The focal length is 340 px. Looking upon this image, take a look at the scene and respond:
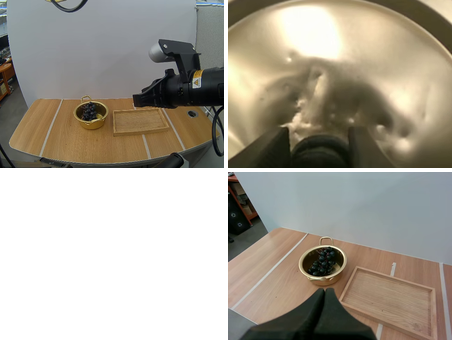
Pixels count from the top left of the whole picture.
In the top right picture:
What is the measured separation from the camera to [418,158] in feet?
0.452

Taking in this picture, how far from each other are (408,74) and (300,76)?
44 millimetres

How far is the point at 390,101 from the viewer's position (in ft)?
0.446

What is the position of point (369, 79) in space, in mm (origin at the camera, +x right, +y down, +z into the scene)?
(12, -2, 136)

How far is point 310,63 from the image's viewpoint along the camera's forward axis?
0.448 ft

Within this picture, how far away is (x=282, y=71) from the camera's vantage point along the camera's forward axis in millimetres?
137

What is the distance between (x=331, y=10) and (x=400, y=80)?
4.1cm

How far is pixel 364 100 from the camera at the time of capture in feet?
0.446

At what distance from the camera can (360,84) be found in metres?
0.136

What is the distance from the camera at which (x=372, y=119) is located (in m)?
0.137

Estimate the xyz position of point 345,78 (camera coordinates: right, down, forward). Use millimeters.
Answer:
(2, -2, 136)

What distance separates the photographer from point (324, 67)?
0.447ft

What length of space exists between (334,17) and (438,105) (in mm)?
56
